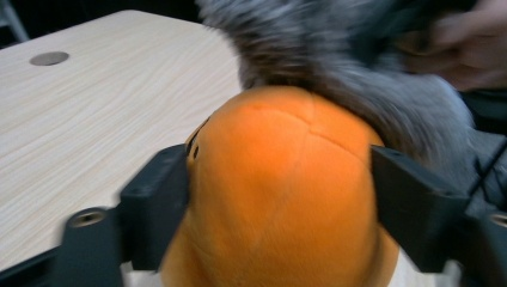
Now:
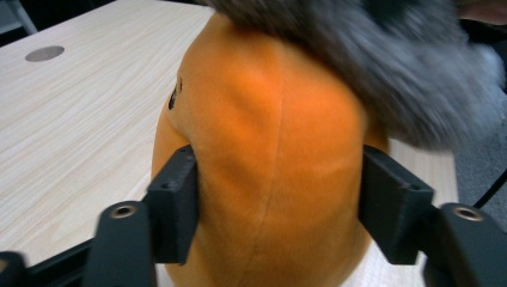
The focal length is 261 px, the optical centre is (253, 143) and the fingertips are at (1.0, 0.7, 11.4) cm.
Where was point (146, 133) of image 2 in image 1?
[153, 141]
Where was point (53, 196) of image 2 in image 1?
[64, 197]
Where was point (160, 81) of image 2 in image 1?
[166, 93]
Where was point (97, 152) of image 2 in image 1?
[107, 157]
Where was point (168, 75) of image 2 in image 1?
[173, 88]
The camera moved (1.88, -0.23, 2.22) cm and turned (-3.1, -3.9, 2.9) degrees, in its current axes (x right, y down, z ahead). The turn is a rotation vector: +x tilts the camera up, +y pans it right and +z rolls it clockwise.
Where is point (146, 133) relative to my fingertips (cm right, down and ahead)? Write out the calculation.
In image 1: (153, 141)
Lens distortion: small
With the camera's turn undone = (153, 141) rotated by (3.1, 3.9, -2.9) degrees = (172, 132)
Shift in x = 172 - 146 = 26 px
Pixels from centre = 172 - 253 = -81 px
Depth = (focal length * move right - pixels from centre * move ahead) / shift = (261 * 1.88 - (-81) * 2.22) / 26 = (490.68 - (-179.82)) / 26 = 670.5 / 26 = 25.8 cm
Right of the camera = (x - centre x) * depth / focal length = (146 - 253) * 25.8 / 261 = -10.6 cm
Down from the camera = (y - centre y) * depth / focal length = (133 - 143) * 25.8 / 261 = -1.0 cm
Offset = (right, down, depth) - fingertips = (-10.6, -1.0, 25.8) - (1.0, 0.7, 11.4) = (-11.6, -1.7, 14.4) cm
Between the fingers? no
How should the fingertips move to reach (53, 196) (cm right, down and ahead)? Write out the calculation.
In image 1: (64, 197)
Lens distortion: small
With the camera's turn undone = (64, 197) rotated by (3.1, 3.9, -2.9) degrees = (94, 189)
Shift in x = 94 - 53 = 41 px
Pixels from centre = 94 - 253 = -159 px
Depth = (focal length * move right - pixels from centre * move ahead) / shift = (261 * 1.88 - (-159) * 2.22) / 41 = (490.68 - (-352.98)) / 41 = 843.66 / 41 = 20.6 cm
Right of the camera ~ -16.0 cm
Down from the camera ~ 4.2 cm
Offset = (right, down, depth) - fingertips = (-16.0, 4.2, 20.6) - (1.0, 0.7, 11.4) = (-17.0, 3.5, 9.2) cm
Between the fingers? no
